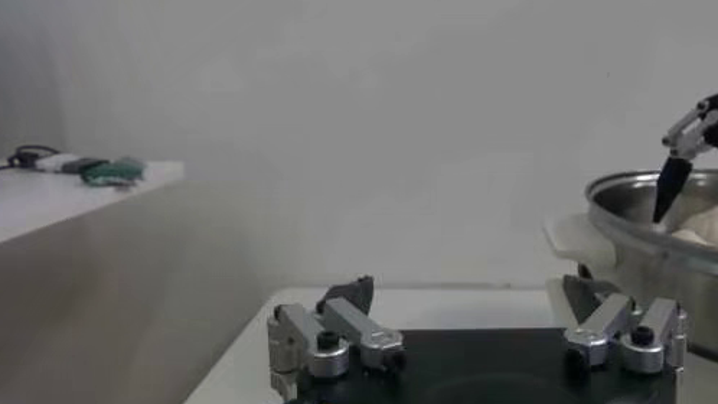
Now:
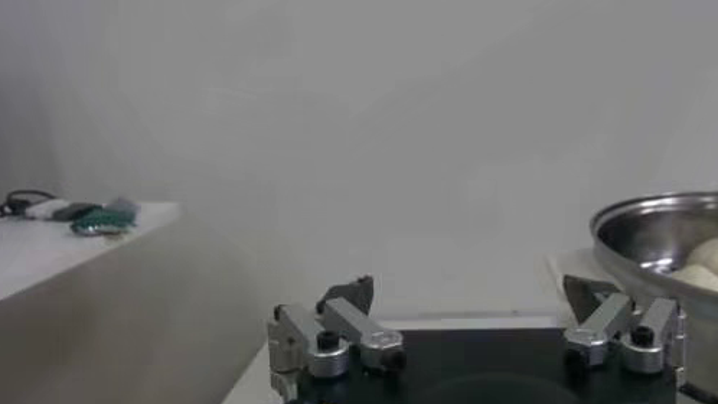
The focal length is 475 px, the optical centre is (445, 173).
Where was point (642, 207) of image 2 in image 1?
[636, 180]
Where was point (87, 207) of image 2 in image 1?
[96, 161]
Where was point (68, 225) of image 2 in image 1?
[78, 176]
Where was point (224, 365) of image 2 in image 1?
[221, 327]
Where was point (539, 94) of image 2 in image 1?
[541, 71]
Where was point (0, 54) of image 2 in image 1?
[7, 9]
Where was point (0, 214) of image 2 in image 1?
[9, 165]
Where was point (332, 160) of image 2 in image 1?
[334, 129]
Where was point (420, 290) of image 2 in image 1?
[416, 260]
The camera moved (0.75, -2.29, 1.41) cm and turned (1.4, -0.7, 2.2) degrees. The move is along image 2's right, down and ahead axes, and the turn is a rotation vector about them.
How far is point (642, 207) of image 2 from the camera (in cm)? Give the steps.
In image 1: (636, 180)
Lens distortion: small
With the camera's turn undone = (636, 180) rotated by (-1.4, 0.7, -2.2) degrees = (643, 184)
Shift in y = 184 - 207 = -23 px
Pixels from centre = 184 - 173 = 11 px
Depth = (focal length * move down - pixels from centre * move ahead) / shift = (475 * (-2.29) - 11 * 1.41) / (-23) = (-1087.75 - 15.51) / (-23) = -1103.26 / (-23) = 48.0 cm
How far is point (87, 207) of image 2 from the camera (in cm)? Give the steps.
In image 1: (96, 161)
Lens distortion: small
With the camera's turn undone = (96, 161) rotated by (-1.4, 0.7, -2.2) degrees = (105, 186)
Shift in y = 186 - 207 = -21 px
Pixels from centre = 186 - 173 = 13 px
Depth = (focal length * move down - pixels from centre * move ahead) / shift = (475 * (-2.29) - 13 * 1.41) / (-21) = (-1087.75 - 18.33) / (-21) = -1106.08 / (-21) = 52.7 cm
